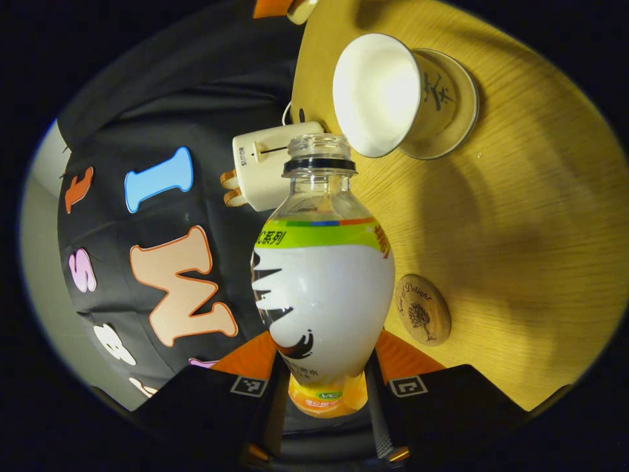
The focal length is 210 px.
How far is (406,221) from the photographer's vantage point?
0.651 ft

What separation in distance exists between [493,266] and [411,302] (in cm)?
11.6

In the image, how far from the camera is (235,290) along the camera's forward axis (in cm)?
58.1

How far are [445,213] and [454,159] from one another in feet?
0.162

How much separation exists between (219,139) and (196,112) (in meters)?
0.169

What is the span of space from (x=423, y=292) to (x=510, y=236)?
0.112m

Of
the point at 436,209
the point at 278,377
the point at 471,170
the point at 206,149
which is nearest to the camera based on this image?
the point at 278,377

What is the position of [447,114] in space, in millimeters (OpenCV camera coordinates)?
(75, -82, 84)

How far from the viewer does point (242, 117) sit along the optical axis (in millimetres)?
542

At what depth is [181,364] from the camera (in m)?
0.523

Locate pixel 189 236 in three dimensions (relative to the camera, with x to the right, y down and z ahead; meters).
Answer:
(-0.369, 0.001, 0.539)

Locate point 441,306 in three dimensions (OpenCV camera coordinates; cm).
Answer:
(11.3, 7.2, 15.4)

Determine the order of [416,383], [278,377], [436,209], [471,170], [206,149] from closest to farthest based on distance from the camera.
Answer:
[416,383], [278,377], [471,170], [436,209], [206,149]

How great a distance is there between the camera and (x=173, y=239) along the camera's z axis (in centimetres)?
53.4

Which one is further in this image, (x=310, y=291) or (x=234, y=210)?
(x=234, y=210)

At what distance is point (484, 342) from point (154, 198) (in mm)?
798

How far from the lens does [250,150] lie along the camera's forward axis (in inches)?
11.06

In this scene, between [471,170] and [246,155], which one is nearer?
[471,170]

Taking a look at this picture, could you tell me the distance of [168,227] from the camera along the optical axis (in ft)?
1.742

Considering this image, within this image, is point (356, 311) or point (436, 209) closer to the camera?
point (356, 311)

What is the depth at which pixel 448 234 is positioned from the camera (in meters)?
0.143

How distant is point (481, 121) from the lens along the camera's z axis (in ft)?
0.256

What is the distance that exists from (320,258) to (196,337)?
28.17 inches
